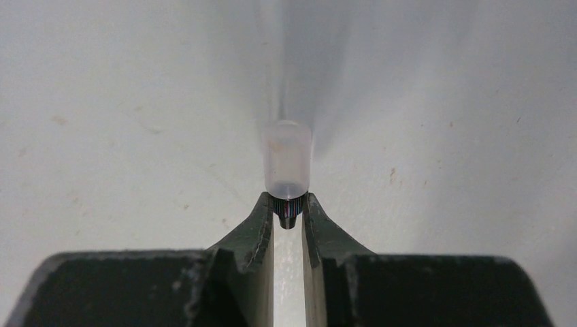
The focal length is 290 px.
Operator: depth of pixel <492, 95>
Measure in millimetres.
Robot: Approximately 136 millimetres.
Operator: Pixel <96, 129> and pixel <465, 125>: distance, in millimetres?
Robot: They're about 196 millimetres apart.
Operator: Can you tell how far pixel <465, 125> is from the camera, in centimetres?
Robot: Maybe 14.4 centimetres.
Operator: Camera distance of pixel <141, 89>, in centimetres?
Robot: Maybe 14.9 centimetres.
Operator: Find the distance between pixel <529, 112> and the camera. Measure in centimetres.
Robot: That's 13.8 centimetres.
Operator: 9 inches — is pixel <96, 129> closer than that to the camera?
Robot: Yes.
